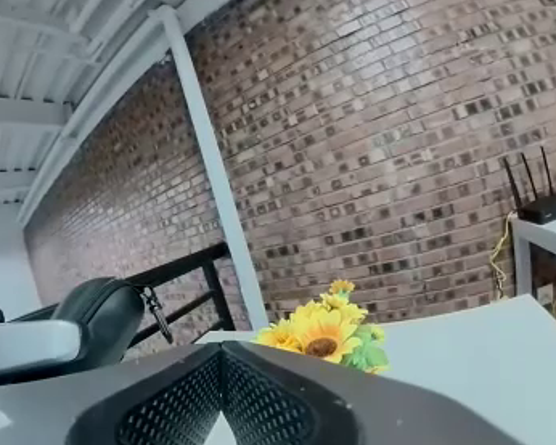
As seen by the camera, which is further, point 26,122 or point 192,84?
point 26,122

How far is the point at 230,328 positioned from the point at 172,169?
39.62 inches

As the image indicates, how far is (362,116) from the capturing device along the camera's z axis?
1002 mm

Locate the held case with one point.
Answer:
(87, 304)

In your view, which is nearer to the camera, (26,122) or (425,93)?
(425,93)

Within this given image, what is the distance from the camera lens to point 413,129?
940 mm

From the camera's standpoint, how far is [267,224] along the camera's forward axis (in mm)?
1235

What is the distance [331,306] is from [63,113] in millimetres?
2778

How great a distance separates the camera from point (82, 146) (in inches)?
68.00

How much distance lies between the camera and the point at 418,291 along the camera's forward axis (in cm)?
102.9

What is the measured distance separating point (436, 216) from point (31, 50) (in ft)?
8.70

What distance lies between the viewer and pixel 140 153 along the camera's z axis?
1.47 m

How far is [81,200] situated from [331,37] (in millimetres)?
2399

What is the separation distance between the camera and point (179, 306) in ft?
5.04

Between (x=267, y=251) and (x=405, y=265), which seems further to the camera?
(x=267, y=251)

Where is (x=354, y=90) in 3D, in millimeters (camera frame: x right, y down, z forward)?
(346, -561, 992)

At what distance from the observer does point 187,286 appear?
148.4cm

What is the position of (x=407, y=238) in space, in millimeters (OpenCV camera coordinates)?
(552, 66, 1017)
